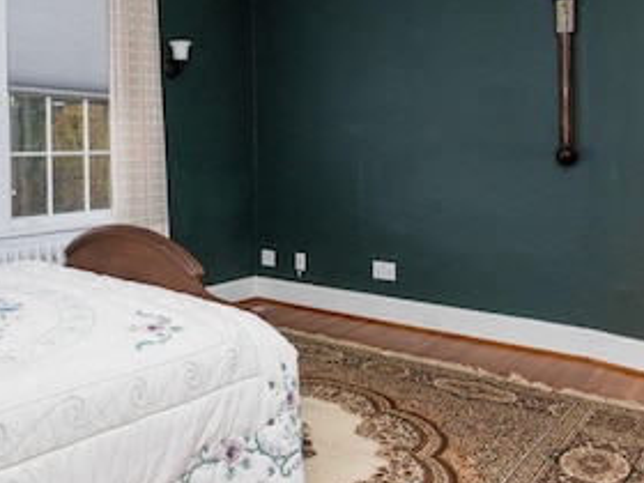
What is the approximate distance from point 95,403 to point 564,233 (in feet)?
10.1

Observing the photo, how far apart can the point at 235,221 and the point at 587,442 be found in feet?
9.27

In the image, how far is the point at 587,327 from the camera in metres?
3.87

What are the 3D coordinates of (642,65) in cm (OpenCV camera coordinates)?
(163, -93, 348)

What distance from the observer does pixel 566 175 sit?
3.83 meters

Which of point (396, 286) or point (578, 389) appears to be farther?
point (396, 286)

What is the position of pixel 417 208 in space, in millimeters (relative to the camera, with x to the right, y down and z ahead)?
(607, -244, 4392)

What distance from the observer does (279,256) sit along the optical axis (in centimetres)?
503

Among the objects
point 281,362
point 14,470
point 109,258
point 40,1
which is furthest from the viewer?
point 40,1

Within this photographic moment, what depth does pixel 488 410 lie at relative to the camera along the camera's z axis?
312cm

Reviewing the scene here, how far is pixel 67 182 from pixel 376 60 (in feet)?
7.29

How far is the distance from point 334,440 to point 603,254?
1.94 meters

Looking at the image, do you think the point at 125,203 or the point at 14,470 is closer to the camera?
the point at 14,470

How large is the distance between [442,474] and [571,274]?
70.7 inches

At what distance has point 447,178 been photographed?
4.25 m

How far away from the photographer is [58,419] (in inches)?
55.2

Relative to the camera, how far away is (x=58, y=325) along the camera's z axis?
177 cm

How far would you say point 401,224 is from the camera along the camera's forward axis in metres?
4.46

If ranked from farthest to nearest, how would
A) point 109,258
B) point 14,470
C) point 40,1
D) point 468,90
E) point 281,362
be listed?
point 468,90, point 40,1, point 109,258, point 281,362, point 14,470

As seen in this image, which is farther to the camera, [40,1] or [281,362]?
[40,1]

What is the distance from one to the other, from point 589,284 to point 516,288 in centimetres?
41

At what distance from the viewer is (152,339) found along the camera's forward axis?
5.62ft

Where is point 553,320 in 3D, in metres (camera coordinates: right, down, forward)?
(1.29, 0.42, 3.98)
